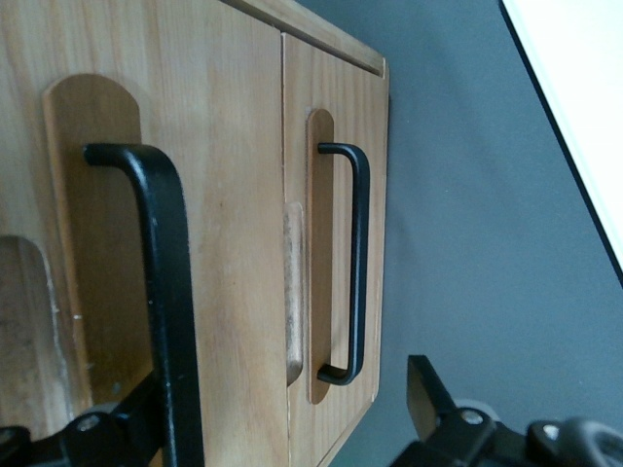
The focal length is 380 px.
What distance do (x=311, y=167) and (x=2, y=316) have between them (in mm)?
171

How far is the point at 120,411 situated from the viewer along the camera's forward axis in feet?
0.352

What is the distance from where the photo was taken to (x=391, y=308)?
39.0 cm

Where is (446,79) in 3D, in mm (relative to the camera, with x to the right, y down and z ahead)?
(112, -134, 322)

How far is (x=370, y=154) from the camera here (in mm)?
322

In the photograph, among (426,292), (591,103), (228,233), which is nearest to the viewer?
(228,233)

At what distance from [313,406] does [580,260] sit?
0.780 feet

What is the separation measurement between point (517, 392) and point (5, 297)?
14.86 inches

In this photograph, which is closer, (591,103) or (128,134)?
(128,134)

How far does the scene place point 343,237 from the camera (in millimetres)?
283

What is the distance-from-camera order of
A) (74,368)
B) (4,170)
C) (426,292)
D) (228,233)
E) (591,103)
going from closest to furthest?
(4,170)
(74,368)
(228,233)
(591,103)
(426,292)

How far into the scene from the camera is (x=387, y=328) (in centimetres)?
39.6

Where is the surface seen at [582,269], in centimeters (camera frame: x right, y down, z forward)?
(21.1, 2.8, 29.4)

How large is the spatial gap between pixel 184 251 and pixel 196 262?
5.2 cm

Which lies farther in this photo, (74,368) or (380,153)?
(380,153)

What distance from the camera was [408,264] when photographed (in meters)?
0.372

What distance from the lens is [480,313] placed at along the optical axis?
34.2cm

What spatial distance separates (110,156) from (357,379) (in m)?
0.305

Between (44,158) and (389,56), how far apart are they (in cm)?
31.0

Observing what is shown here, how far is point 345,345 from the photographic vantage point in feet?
0.988

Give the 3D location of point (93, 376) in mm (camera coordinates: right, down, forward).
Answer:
(-76, 49, 127)

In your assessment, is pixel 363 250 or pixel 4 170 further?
pixel 363 250

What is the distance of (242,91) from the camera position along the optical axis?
18.4cm
